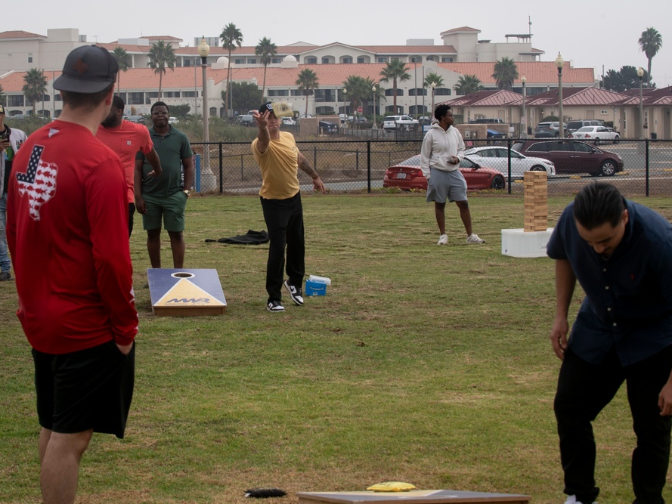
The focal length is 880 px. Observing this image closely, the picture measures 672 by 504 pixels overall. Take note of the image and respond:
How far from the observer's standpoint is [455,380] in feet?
20.7

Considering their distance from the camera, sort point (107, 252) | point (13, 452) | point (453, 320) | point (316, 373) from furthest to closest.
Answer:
1. point (453, 320)
2. point (316, 373)
3. point (13, 452)
4. point (107, 252)

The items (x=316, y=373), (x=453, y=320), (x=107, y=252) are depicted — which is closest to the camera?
(x=107, y=252)

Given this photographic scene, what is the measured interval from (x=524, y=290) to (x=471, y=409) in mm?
4466

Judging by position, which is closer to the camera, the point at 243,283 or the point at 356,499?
the point at 356,499

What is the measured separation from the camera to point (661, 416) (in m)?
3.82

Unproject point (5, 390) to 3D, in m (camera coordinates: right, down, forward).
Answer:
(-2.27, 0.95, 6.06)

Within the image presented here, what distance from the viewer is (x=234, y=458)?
480cm

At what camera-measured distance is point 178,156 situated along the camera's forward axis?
952cm

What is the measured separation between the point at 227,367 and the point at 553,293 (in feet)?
14.5

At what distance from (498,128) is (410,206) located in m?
55.9

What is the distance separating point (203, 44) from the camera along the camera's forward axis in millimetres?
24452

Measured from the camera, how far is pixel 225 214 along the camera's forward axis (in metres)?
19.0

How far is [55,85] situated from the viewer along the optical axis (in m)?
3.59

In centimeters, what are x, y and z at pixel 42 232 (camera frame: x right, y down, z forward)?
(-113, -8, 339)

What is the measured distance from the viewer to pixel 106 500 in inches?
166

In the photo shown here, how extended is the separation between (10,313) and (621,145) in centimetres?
5289

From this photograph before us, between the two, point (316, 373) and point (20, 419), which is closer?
point (20, 419)

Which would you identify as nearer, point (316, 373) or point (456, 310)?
point (316, 373)

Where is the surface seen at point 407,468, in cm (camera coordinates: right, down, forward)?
(37, 113, 461)

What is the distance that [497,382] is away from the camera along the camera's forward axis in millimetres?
6240

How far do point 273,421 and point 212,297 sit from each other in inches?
139

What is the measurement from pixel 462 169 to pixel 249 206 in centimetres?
826
